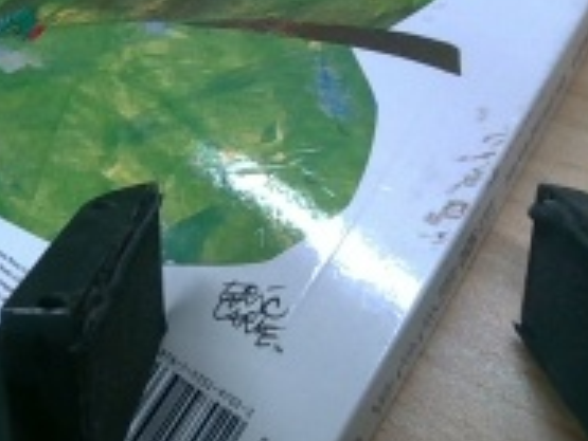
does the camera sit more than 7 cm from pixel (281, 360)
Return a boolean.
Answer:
True
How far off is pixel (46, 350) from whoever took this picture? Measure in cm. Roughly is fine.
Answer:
Its depth is about 6 cm.
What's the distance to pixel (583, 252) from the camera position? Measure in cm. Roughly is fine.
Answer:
Around 8 cm.
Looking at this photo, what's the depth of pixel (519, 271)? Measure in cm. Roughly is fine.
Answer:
I'd estimate 11 cm.
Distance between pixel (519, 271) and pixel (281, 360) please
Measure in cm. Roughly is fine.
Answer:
Close to 4 cm.
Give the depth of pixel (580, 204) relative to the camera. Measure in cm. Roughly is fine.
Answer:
About 8 cm from the camera.
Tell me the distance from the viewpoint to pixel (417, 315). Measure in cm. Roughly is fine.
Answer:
Around 10 cm.
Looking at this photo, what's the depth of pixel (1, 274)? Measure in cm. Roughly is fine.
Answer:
About 11 cm.
